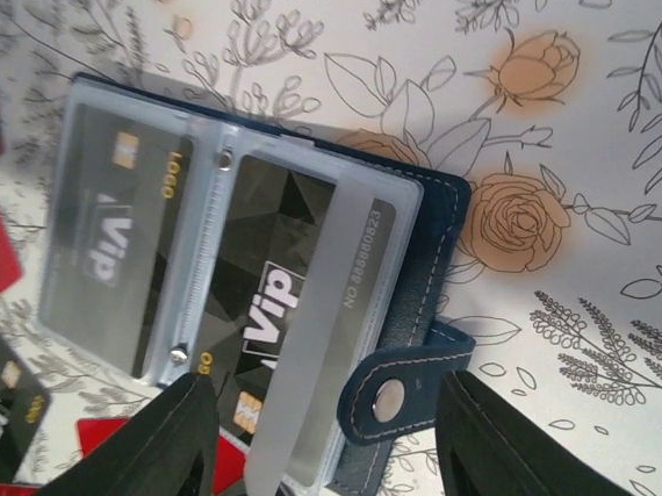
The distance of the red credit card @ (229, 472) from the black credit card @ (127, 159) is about 11.4 centimetres.
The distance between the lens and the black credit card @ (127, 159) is 16.7 centimetres.
